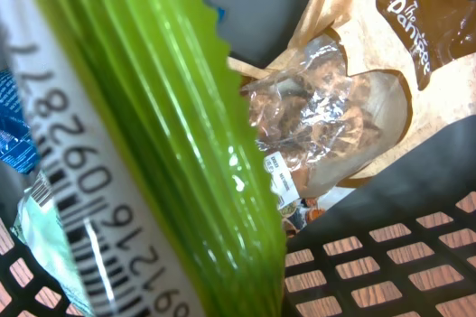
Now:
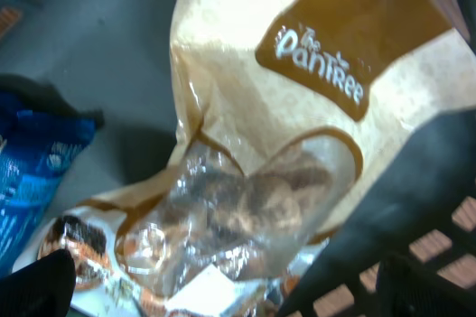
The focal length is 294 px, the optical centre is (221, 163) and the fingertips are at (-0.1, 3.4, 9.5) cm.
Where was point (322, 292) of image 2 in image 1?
[332, 239]
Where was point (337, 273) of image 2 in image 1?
[347, 228]
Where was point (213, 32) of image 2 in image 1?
out of view
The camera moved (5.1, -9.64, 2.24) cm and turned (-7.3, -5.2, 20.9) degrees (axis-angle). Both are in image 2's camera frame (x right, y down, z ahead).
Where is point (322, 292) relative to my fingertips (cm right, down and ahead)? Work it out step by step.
Match in image 1: (332, 239)
Lens distortion: small
Corrected for the turn = (332, 239) rotated by (7.3, 5.2, -20.9) degrees = (375, 153)
Parallax in y = 153 - 292 = -139 px
Pixels from centre = 153 - 163 = -10 px
Depth = (focal length · move down - pixels from centre · move ahead) / parallax = (294 · (-9.64) - (-10) · 2.24) / (-139) = (-2834.16 - (-22.4)) / (-139) = -2811.76 / (-139) = 20.2 cm
Right of the camera = (x - centre x) · depth / focal length = (322 - 221) · 20.2 / 294 = 6.9 cm
Down from the camera = (y - centre y) · depth / focal length = (292 - 163) · 20.2 / 294 = 8.9 cm
From the fingertips = (right, down, depth) - fingertips = (6.9, 8.9, 20.2) - (-0.1, 3.4, 9.5) = (7.0, 5.5, 10.7) cm
Would the fingertips close on that exact spot? no
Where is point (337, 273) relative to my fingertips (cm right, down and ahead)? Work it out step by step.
Match in image 1: (347, 228)
Lens distortion: small
Corrected for the turn = (347, 228) rotated by (7.3, 5.2, -20.9) degrees = (387, 137)
Parallax in y = 137 - 273 = -136 px
Pixels from centre = 137 - 163 = -26 px
Depth = (focal length · move down - pixels from centre · move ahead) / parallax = (294 · (-9.64) - (-26) · 2.24) / (-136) = (-2834.16 - (-58.24)) / (-136) = -2775.92 / (-136) = 20.4 cm
Right of the camera = (x - centre x) · depth / focal length = (337 - 221) · 20.4 / 294 = 8.0 cm
Down from the camera = (y - centre y) · depth / focal length = (273 - 163) · 20.4 / 294 = 7.6 cm
From the fingertips = (right, down, depth) - fingertips = (8.0, 7.6, 20.4) - (-0.1, 3.4, 9.5) = (8.1, 4.2, 10.9) cm
Would the fingertips close on that exact spot? no
